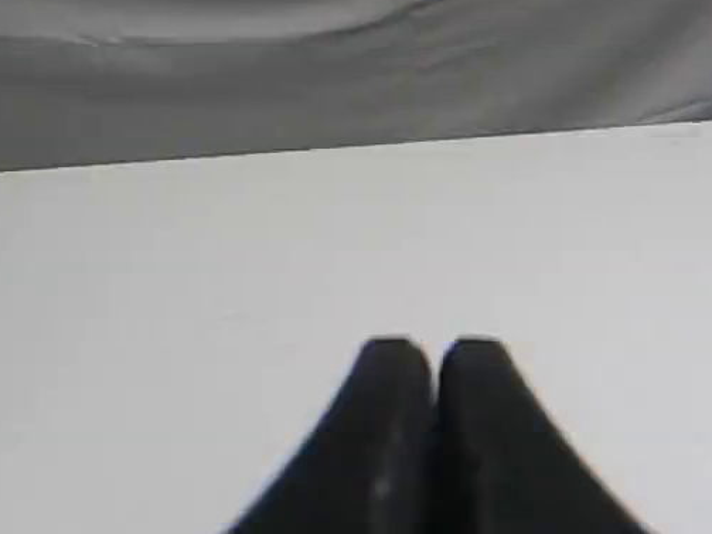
Depth-wise, which is further back, the point at (x=415, y=303) or the point at (x=555, y=67)?
Answer:
the point at (x=555, y=67)
Tell me the distance from the viewpoint to the point at (x=312, y=174).
Answer:
roughly 27.7 inches
Say the depth of the point at (x=542, y=275).
Answer:
roughly 23.0 inches
Give me the range from the camera to the point at (x=440, y=387).
Answer:
roughly 4.2 inches
Give me the depth of the point at (x=50, y=364).
Answer:
roughly 22.2 inches
